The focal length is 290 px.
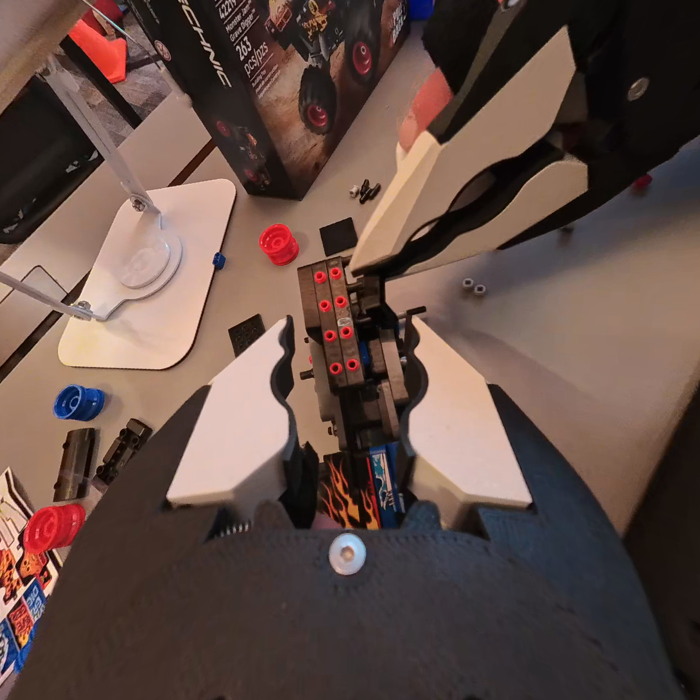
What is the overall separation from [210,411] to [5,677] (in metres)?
0.322

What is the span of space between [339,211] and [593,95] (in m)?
0.207

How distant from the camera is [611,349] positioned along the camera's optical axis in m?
0.186

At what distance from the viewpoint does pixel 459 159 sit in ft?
0.347

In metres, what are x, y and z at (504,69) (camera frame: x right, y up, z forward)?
(0.046, 0.084, 0.088)

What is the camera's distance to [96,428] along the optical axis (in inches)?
10.41

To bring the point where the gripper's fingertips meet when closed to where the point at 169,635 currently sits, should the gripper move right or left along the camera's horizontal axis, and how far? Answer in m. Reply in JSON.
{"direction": "left", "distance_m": 0.025}

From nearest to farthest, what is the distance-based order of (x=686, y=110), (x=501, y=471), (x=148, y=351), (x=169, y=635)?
(x=169, y=635) < (x=501, y=471) < (x=686, y=110) < (x=148, y=351)

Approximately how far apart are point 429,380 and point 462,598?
57 millimetres

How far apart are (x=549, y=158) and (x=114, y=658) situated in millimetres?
174

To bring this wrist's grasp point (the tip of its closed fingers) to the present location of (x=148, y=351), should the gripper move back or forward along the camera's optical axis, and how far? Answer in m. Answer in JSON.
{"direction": "forward", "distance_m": 0.124}

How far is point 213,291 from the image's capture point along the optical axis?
0.940 ft

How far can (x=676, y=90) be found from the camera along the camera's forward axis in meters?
0.097

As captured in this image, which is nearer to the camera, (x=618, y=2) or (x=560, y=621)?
(x=560, y=621)

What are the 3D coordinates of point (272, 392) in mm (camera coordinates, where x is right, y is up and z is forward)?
(-23, -13, 89)

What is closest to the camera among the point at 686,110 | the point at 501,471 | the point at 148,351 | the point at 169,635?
the point at 169,635

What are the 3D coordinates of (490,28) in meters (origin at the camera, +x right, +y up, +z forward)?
(0.041, 0.095, 0.087)

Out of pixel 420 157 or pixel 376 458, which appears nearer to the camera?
pixel 420 157

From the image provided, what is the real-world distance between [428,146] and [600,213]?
0.643 ft

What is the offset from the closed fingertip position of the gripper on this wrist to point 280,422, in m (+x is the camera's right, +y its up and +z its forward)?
(-0.019, -0.035, -0.073)

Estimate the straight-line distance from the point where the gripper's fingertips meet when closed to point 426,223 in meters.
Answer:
0.057

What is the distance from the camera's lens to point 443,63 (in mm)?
104

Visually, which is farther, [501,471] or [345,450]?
[345,450]

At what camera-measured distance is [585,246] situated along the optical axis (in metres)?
0.212

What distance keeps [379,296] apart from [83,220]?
0.463m

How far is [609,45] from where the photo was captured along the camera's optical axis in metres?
0.088

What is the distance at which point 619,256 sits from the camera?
204 mm
